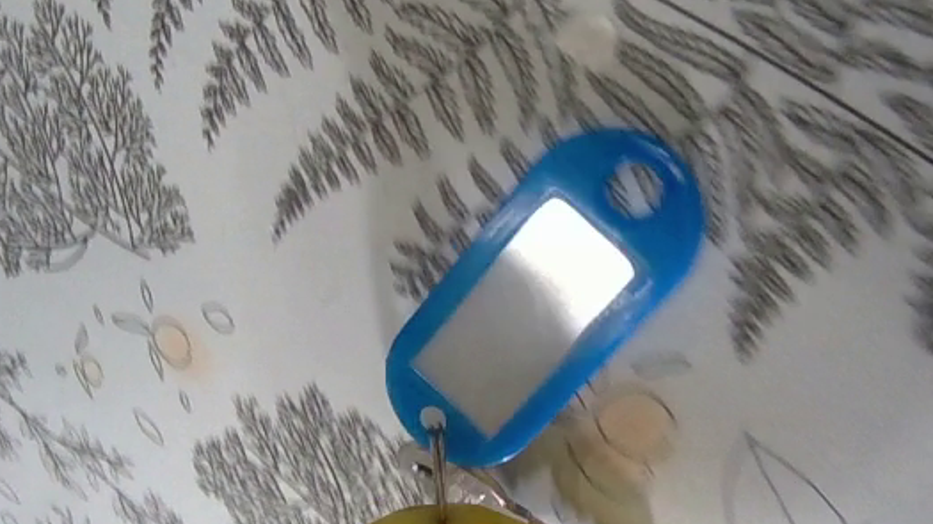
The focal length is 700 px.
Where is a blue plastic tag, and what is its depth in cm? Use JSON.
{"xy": [564, 272], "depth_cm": 8.7}
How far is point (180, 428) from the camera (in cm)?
13.2
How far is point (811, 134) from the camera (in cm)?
7.2
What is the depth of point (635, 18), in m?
0.076
